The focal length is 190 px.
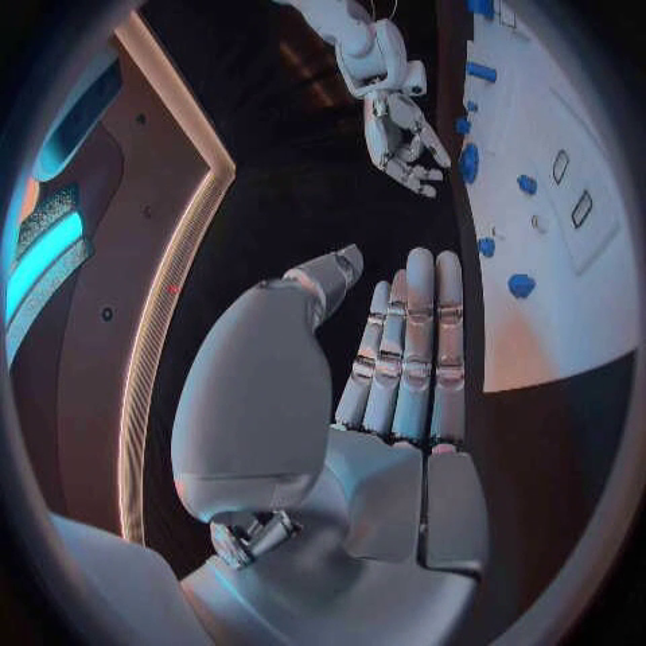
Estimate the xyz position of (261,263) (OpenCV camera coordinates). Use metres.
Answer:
(-0.345, -0.259, 0.908)

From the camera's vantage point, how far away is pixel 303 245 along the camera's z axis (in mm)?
837

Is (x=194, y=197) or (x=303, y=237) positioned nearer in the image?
(x=303, y=237)

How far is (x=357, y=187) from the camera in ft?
2.677

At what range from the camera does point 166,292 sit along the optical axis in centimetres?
106.3

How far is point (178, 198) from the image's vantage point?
1084 mm

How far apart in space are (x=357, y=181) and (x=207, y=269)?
1058 millimetres

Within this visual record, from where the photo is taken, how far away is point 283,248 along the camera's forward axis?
87.8 cm

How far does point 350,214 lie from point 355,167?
0.951 feet

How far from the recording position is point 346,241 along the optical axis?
761 mm

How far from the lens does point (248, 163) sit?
128.6 cm

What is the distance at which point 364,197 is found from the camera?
0.788 metres

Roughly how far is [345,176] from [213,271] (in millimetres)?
948

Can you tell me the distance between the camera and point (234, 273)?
968mm

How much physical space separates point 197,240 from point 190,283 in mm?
326

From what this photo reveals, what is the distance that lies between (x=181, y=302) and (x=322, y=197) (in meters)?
1.203

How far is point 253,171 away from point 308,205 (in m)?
0.757

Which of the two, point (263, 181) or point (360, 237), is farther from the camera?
point (263, 181)

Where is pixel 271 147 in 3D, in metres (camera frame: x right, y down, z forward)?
(-0.473, -1.203, 1.224)

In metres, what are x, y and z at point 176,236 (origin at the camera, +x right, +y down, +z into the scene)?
(-1.205, -0.568, 1.101)
